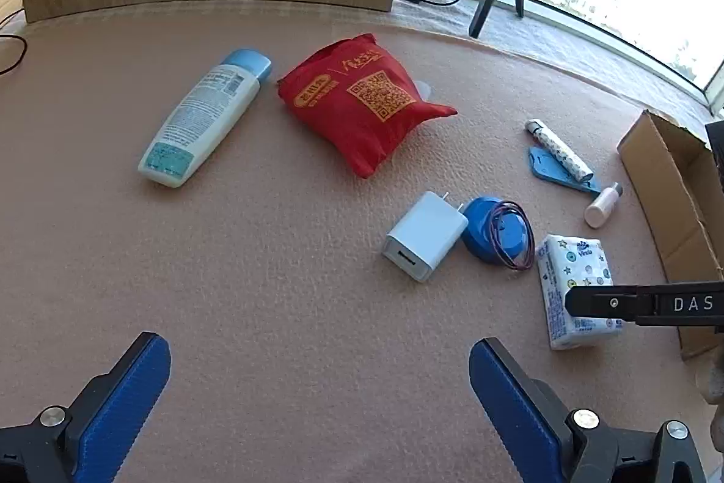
- distance between the red pouch near (x=349, y=93) and the white charger near (x=431, y=225): 10.7 centimeters
- width (the white charger near (x=431, y=225)): 3.4 centimeters
